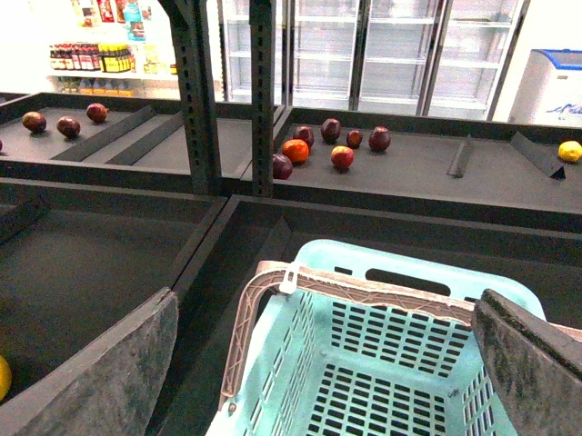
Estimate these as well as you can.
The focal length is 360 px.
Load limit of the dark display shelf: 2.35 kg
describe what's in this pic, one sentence A mint green shopping basket with a pinkish handle is in front of mostly empty black produce displays with a few scattered fruits, with bottles on a shelf and empty white racks behind.
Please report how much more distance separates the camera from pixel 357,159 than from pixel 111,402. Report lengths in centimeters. 123.3
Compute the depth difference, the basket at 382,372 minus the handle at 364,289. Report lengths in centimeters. 27.7
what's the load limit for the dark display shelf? The dark display shelf's load limit is 2.35 kg.
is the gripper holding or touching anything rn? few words Seems to be the basket's handle
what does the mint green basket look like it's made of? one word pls Plastic
